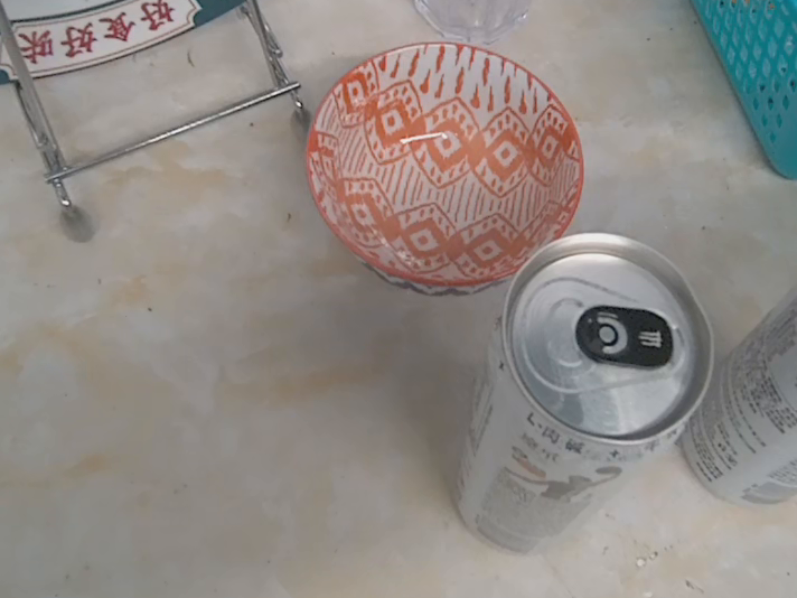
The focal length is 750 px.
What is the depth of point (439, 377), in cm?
32.4
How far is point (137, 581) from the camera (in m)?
0.278
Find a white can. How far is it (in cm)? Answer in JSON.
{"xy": [591, 385], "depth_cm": 18.2}
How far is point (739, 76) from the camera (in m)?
0.396
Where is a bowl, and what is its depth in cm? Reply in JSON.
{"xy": [442, 152], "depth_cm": 36.0}
